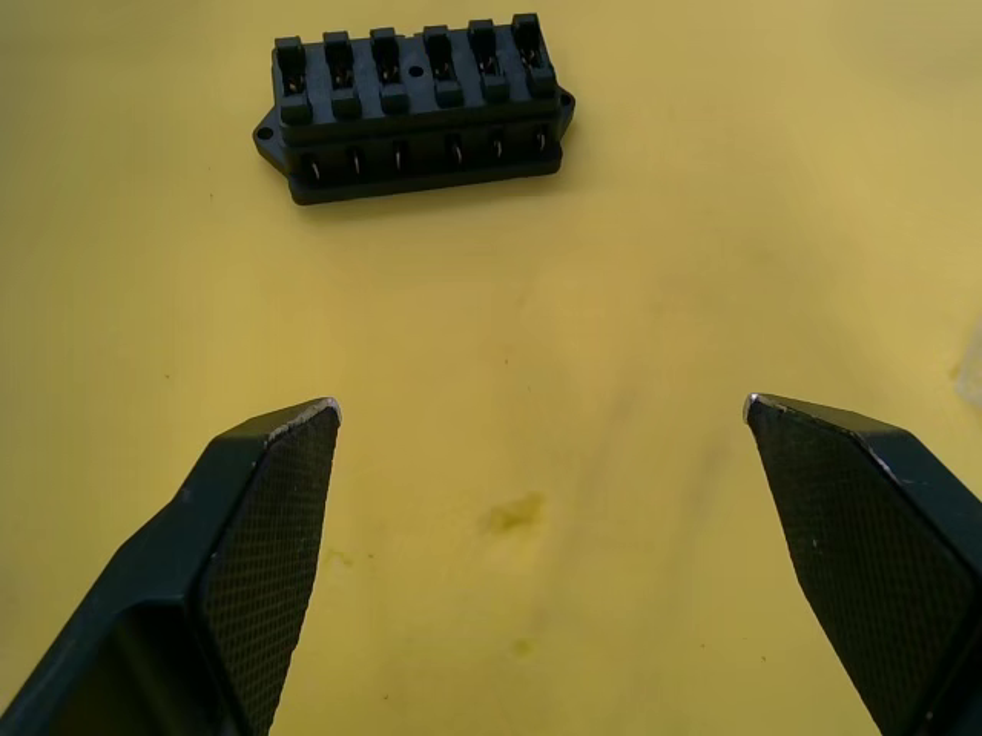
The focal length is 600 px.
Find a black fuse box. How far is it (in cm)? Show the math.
Location: (384, 114)
Endpoints: (258, 125), (560, 88)
Size in the image = √((560 − 258)² + (125 − 88)²) = 304 px
Real size ≈ 10.4 cm
Distance = focal length × real size ÷ size in the image = 600 × 10.4 ÷ 304 = 20.5 cm
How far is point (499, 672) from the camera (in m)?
0.15
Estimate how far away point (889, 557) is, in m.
0.07
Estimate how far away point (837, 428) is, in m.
0.08
